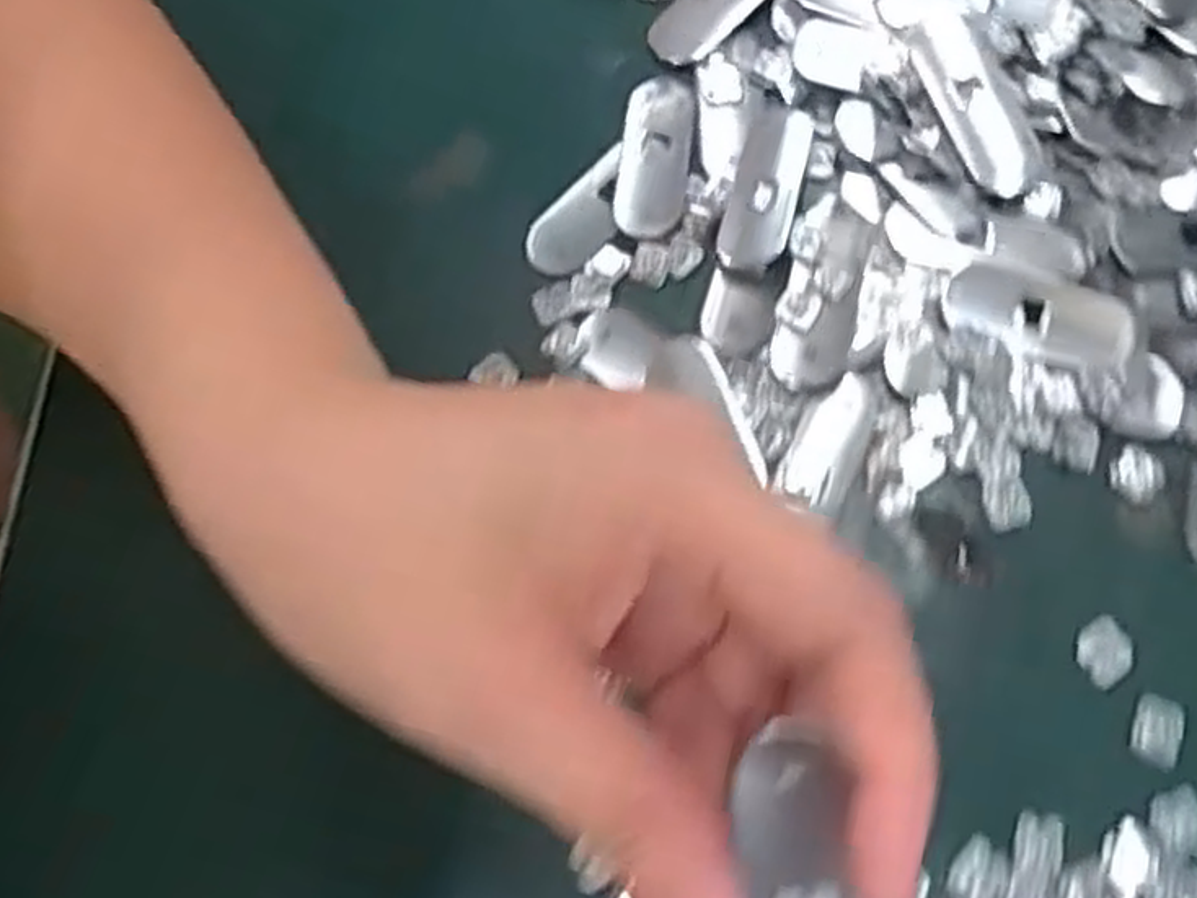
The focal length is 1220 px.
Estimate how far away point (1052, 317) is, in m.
0.300
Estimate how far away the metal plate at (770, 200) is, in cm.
32.2
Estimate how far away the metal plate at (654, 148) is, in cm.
33.1
